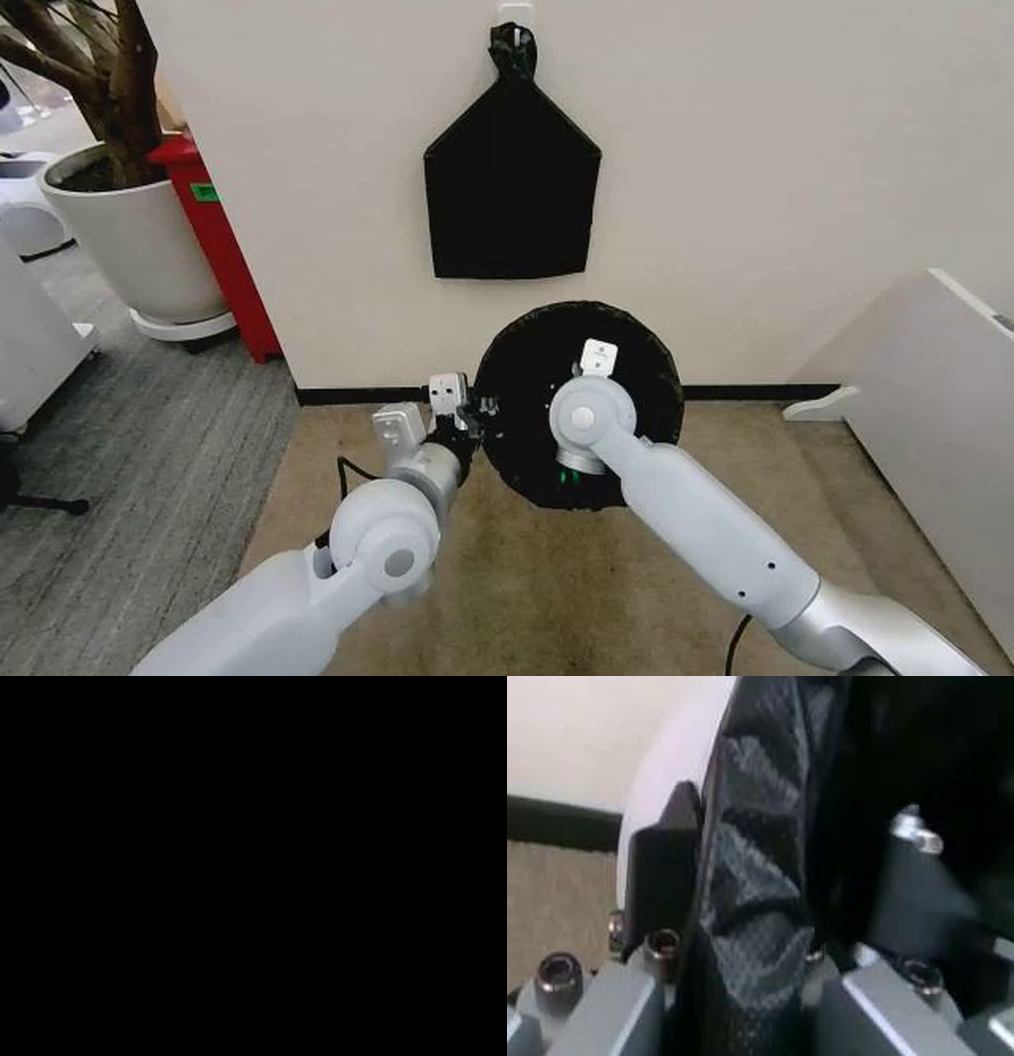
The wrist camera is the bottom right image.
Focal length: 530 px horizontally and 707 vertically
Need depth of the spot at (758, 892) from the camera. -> about 8.6 centimetres
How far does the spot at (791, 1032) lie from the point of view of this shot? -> about 9.1 centimetres
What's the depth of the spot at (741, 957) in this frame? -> about 8.6 centimetres
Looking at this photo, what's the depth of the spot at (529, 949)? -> about 54.8 centimetres
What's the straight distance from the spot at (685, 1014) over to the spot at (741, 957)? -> about 1.4 centimetres
